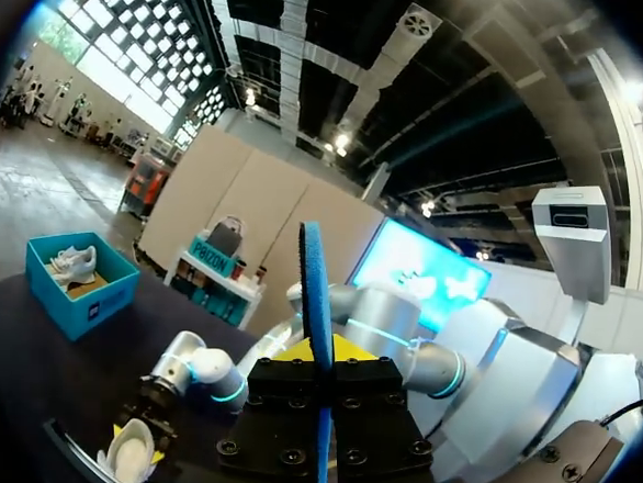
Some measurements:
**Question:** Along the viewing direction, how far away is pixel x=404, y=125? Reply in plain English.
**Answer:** From the lens, pixel x=404, y=125 is about 4.90 metres away.

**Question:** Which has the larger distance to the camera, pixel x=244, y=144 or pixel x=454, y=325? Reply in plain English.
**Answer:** Of pixel x=244, y=144 and pixel x=454, y=325, the more distant from the viewpoint is pixel x=244, y=144.

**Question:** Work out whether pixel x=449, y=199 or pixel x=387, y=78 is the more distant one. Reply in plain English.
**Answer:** Seen from the camera, of pixel x=449, y=199 and pixel x=387, y=78 the further one is pixel x=449, y=199.

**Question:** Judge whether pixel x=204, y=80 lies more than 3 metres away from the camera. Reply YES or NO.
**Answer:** YES

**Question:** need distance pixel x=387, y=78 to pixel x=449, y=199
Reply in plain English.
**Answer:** The actual distance between pixel x=387, y=78 and pixel x=449, y=199 is close to 4.04 metres.

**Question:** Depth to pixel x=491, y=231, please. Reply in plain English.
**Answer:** The camera's distance to pixel x=491, y=231 comes out to 5.40 metres.

